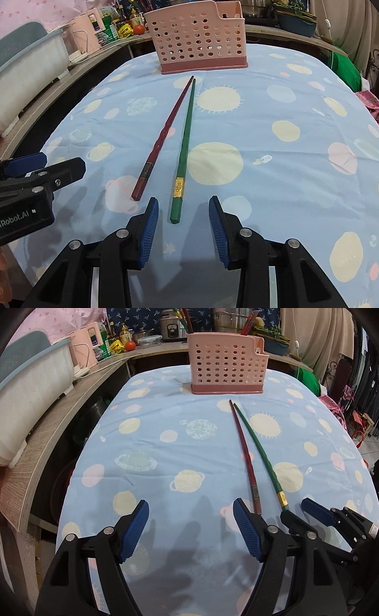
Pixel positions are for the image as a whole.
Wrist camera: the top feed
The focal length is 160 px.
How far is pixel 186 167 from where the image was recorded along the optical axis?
154 mm

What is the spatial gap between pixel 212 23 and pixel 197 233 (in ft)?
1.033

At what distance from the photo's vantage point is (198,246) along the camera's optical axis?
0.107 meters

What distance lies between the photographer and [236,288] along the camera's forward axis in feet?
0.268

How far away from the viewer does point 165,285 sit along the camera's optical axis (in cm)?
9.0

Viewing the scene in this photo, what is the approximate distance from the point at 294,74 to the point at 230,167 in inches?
10.36

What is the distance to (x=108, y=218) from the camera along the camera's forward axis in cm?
13.2

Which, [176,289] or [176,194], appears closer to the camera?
[176,289]

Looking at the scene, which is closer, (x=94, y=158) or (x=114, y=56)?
(x=94, y=158)

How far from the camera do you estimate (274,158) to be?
0.470 ft

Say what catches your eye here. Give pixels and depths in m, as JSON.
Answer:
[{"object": "red chopstick", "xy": [165, 133], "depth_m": 0.189}, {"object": "pink basket", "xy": [199, 39], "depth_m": 0.251}, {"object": "tabletop", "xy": [302, 110], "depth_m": 0.178}, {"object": "green chopstick", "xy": [185, 142], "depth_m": 0.173}]

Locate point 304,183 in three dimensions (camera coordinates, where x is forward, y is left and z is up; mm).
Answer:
(120, -104, -25)

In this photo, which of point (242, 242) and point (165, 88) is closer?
point (242, 242)

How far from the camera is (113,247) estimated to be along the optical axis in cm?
6.3

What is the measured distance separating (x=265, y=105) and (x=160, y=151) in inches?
5.79

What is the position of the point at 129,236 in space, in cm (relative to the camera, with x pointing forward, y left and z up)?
(7.2, 3.0, -4.1)

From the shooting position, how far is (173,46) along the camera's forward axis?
0.271 m

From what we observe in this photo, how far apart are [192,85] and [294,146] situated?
18.4 cm
